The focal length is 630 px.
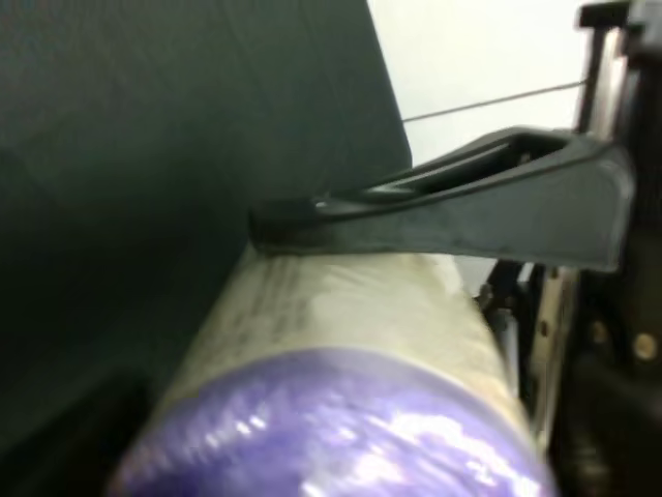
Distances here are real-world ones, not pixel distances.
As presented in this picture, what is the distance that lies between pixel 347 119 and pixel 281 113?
10.2cm

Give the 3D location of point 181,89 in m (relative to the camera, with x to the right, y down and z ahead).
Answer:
(-0.098, -0.103, 0.417)

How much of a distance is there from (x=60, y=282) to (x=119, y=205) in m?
0.059

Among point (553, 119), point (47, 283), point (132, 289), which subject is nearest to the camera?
point (47, 283)

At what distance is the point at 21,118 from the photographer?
1.058ft

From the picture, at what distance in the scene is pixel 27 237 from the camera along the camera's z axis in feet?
1.051

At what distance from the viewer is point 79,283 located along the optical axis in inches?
13.53

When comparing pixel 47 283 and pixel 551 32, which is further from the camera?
pixel 551 32

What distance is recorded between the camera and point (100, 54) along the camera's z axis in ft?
1.203

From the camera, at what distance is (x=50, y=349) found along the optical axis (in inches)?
12.87

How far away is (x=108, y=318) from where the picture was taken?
0.358 metres

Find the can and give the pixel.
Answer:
(352, 331)

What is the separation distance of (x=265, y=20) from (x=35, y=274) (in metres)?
0.278

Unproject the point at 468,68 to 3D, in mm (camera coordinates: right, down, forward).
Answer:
(133, -170, 608)

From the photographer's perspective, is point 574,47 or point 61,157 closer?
point 61,157

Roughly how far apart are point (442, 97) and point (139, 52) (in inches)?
13.39

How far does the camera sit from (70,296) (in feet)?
1.112

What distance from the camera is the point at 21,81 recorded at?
32.4cm
